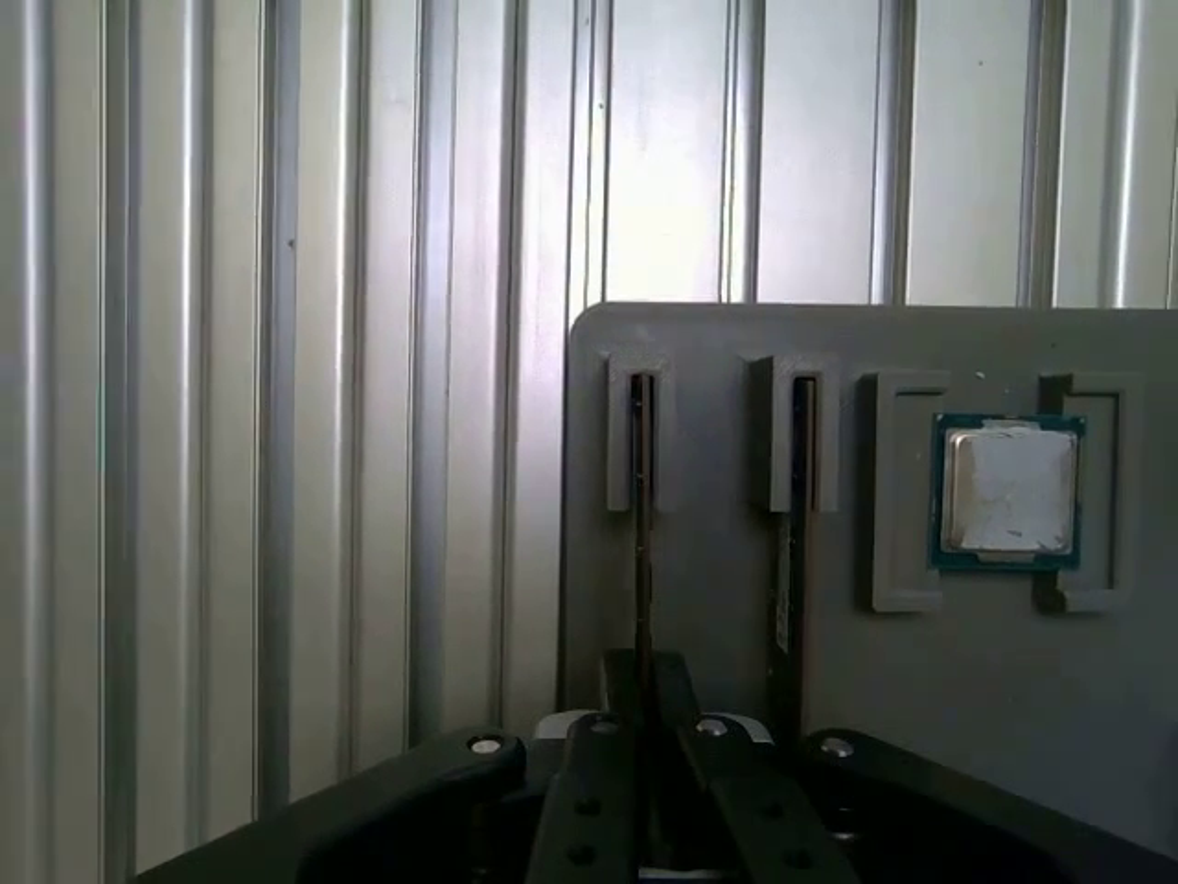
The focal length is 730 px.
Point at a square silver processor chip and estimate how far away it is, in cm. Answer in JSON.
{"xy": [1007, 507], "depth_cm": 17.1}
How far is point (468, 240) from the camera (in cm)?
18.5
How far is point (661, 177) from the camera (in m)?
0.185
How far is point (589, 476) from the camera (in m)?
0.183
